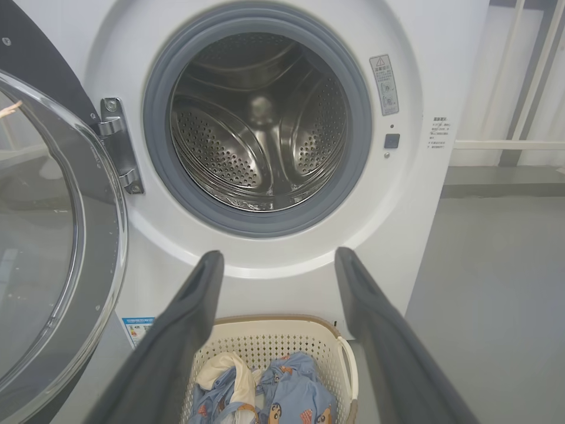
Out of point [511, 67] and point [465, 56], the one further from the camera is point [511, 67].
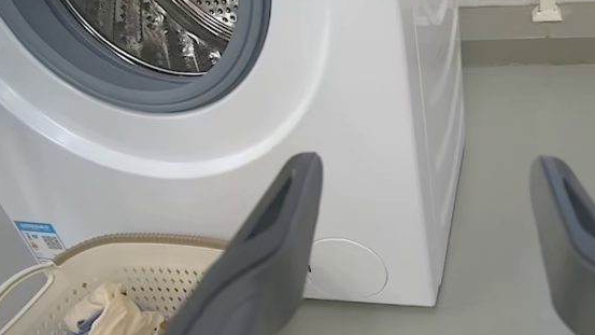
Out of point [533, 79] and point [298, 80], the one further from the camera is point [533, 79].
